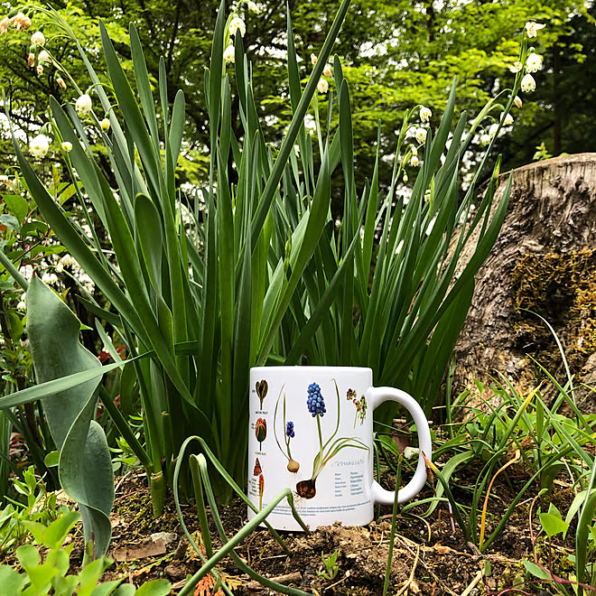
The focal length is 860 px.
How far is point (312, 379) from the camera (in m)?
0.525
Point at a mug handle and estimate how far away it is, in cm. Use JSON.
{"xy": [423, 442], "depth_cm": 53.9}
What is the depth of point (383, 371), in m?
0.650
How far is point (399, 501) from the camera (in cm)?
53.6
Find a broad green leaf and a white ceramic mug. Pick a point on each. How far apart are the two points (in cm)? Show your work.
Broad green leaf: at (70, 409), depth: about 47.8 cm
White ceramic mug: at (321, 444), depth: about 52.3 cm
Gap in the image plane: about 14.2 cm
Depth gap = 52.3 - 47.8 = 4.5 cm
Total distance = sqrt(gap in the image plane^2 + depth gap^2) = sqrt(14.2^2 + 4.5^2) = 14.9 cm
